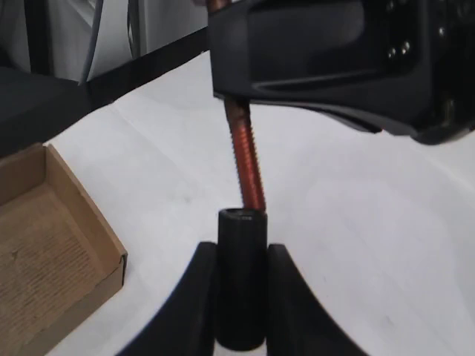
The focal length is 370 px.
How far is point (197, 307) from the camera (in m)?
0.083
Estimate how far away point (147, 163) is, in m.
0.388
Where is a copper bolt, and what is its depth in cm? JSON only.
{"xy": [244, 167], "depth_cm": 12.2}
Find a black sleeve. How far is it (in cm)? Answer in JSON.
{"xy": [241, 293], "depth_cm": 10.7}
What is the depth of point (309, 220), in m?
0.377
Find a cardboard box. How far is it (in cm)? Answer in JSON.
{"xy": [83, 216], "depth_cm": 30.7}
